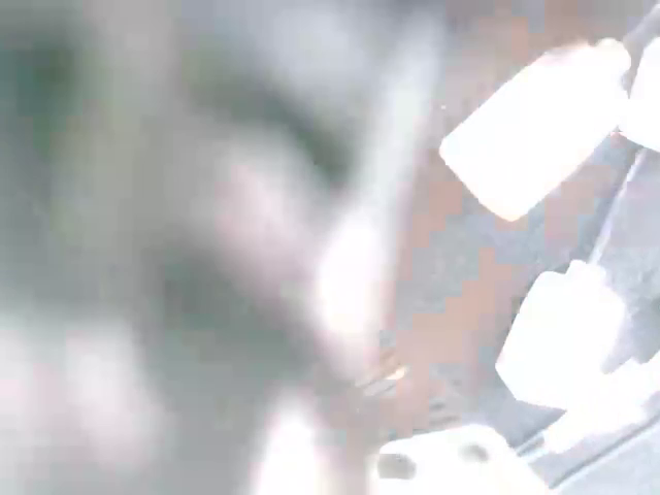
Which is farther from the spot the photo was taken from, the surface at [204, 70] or the surface at [431, 242]?
=> the surface at [431, 242]
Does the surface at [368, 34] lie farther from the camera than the surface at [418, 244]? Yes or no?
=> no
Measure the straight-line distance from the surface at [486, 305] to the surface at [204, 70]. Report lengths in inches. A rough figure will do.
=> roughly 5in
Give me the depth of the surface at [486, 305]. Report lengths in inches. A rough figure will do.
=> roughly 7in
If I'm looking through this camera, how far away is the surface at [453, 42]? Report lengths in inches. A rough figure will do.
=> roughly 6in
Let me know the depth of the surface at [351, 159]. Report lengths in inches. A rough figure will do.
=> roughly 6in
